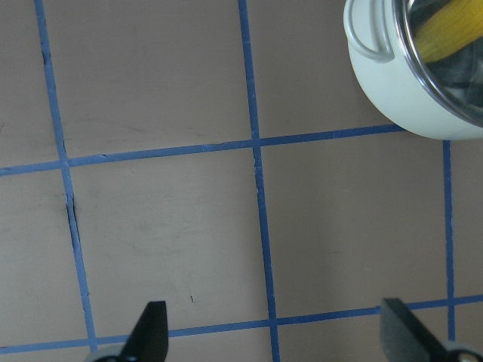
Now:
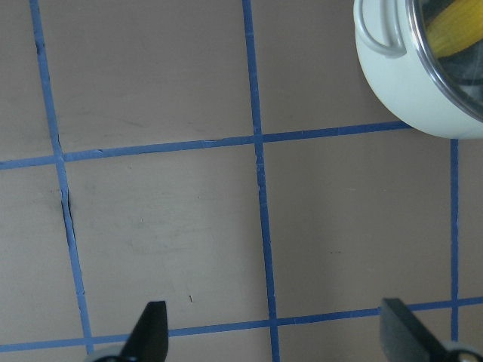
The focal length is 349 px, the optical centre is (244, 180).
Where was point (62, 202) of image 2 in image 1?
[67, 206]
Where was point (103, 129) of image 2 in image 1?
[107, 135]
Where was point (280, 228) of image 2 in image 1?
[278, 230]
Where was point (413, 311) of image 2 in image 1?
[412, 311]
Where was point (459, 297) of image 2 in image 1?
[455, 296]
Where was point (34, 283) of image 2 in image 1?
[40, 286]
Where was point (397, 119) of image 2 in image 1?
[390, 122]
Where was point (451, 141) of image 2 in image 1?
[444, 142]
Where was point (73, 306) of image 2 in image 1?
[78, 307]
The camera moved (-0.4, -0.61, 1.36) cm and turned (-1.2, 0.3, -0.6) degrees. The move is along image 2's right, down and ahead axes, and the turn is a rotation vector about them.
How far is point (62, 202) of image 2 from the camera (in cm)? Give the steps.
In image 1: (67, 206)
Lens distortion: small
With the camera's turn undone = (67, 206) rotated by (1.2, -0.3, 0.6) degrees = (65, 197)
Shift in y = 197 − 202 = -5 px, too small to triangulate
Depth by eye ≈ 42.7 cm
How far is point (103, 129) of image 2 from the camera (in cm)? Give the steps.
In image 1: (107, 135)
Lens distortion: small
With the camera's turn undone = (107, 135) rotated by (1.2, -0.3, 0.6) degrees = (105, 126)
Shift in y = 126 − 129 = -3 px, too small to triangulate
Depth by eye ≈ 41.6 cm
